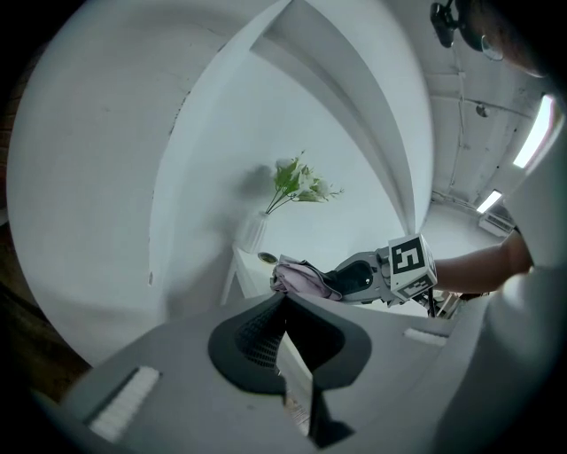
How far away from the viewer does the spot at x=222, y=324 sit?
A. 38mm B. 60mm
B. 60mm
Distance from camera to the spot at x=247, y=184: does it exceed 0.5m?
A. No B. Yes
A. No
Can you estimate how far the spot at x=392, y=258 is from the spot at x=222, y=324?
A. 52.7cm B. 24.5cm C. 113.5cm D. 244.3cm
B. 24.5cm
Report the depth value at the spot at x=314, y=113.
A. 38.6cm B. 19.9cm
A. 38.6cm
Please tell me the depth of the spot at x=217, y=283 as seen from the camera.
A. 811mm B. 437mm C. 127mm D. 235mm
B. 437mm
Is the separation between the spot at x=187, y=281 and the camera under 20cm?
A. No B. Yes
A. No
